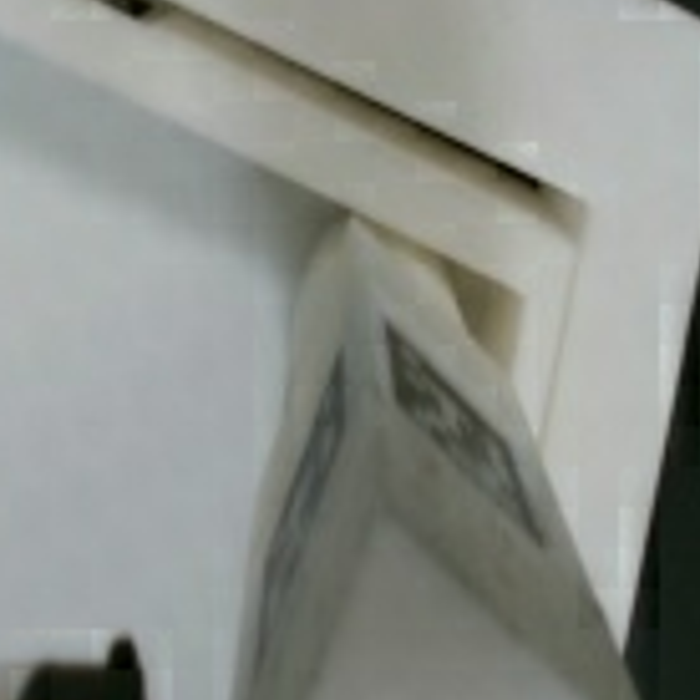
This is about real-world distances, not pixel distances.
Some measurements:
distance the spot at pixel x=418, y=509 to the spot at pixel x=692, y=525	117 millimeters
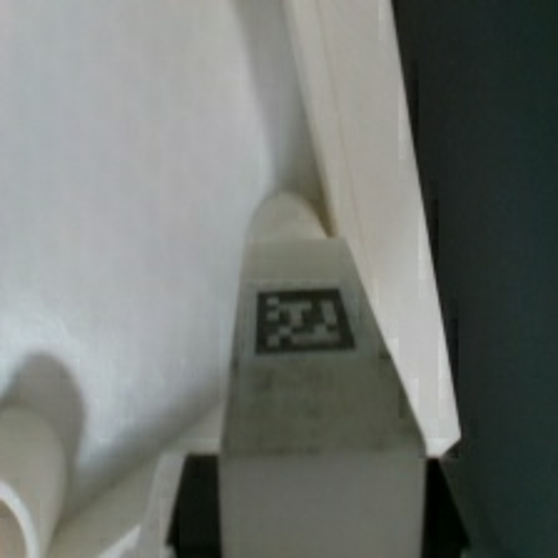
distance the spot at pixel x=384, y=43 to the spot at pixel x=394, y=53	4 millimeters
